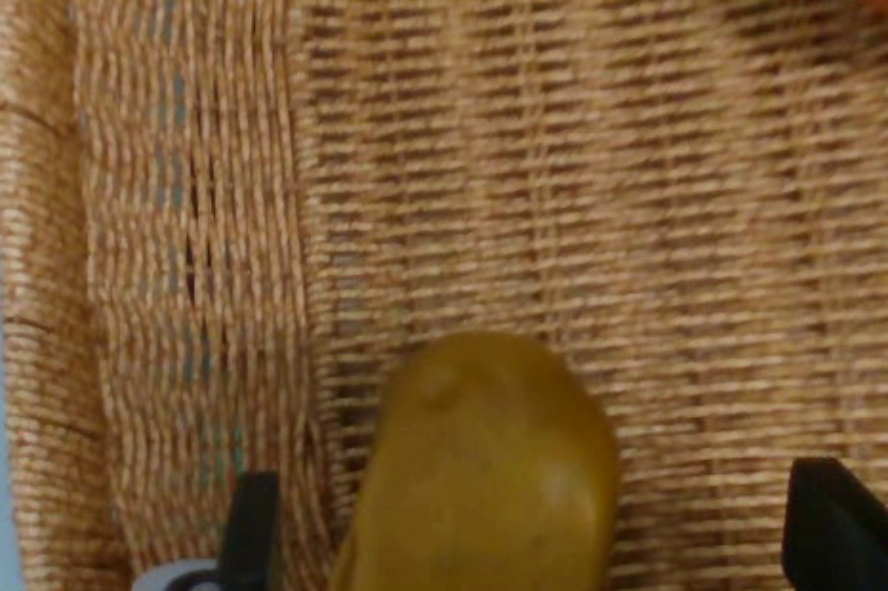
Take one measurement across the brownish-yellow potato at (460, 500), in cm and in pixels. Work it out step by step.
Physical size ~ 4.9 cm
Edge pixels: (364, 474), (612, 543)
Size in pixels = sqrt((612 - 364)**2 + (543 - 474)**2) = 257 px
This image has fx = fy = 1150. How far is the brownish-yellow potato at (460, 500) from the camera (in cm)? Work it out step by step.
Depth = focal length * physical size / size in pixels = 1150 * 4.9 / 257 = 21.9 cm
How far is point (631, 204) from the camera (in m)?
0.268
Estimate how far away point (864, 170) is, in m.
0.255
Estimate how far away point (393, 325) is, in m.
0.278
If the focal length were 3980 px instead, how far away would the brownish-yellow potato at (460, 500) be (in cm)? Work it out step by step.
Depth = focal length * physical size / size in pixels = 3980 * 4.9 / 257 = 75.9 cm
